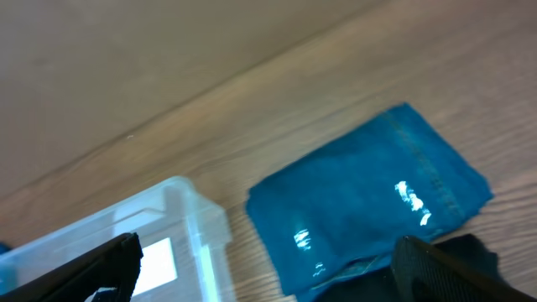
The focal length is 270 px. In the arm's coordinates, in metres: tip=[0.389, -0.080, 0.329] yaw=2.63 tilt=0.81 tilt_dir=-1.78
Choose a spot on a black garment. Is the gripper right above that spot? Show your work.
Black garment: pixel (474, 251)
Spot straight below the gripper: (331, 247)
Offset right in the picture ≈ 0.172 m
Offset up in the picture ≈ -0.004 m
Picture right, in the arm's axes = (cos(yaw), sin(yaw)) = (cos(2.63), sin(2.63)) = (-0.872, 0.490)
Picture up, in the arm's axes = (-sin(yaw), cos(yaw)) = (-0.490, -0.872)
Move = offset right × picture right + offset up × picture up = 0.172 × (-0.872, 0.490) + (-0.004) × (-0.490, -0.872) = (-0.148, 0.088) m
Goal = tip + move = (0.389, -0.080) + (-0.148, 0.088) = (0.241, 0.008) m
Length of the move = √((-0.148)² + 0.088²) = 0.172 m
Lined up (within 0.02 m)? 0.172 ≥ 0.02, so no
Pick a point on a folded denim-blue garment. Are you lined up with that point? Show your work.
Folded denim-blue garment: pixel (361, 201)
Spot straight below the gripper: (331, 247)
Offset right in the picture ≈ 0.041 m
Offset up in the picture ≈ 0.056 m
Picture right, in the arm's axes = (cos(yaw), sin(yaw)) = (cos(2.63), sin(2.63)) = (-0.872, 0.490)
Picture up, in the arm's axes = (-sin(yaw), cos(yaw)) = (-0.490, -0.872)
Move = offset right × picture right + offset up × picture up = 0.041 × (-0.872, 0.490) + 0.056 × (-0.490, -0.872) = (-0.063, -0.029) m
Goal = tip + move = (0.389, -0.080) + (-0.063, -0.029) = (0.326, -0.109) m
Length of the move = √((-0.063)² + (-0.029)²) = 0.069 m
Lined up (within 0.02 m)? 0.069 ≥ 0.02, so no
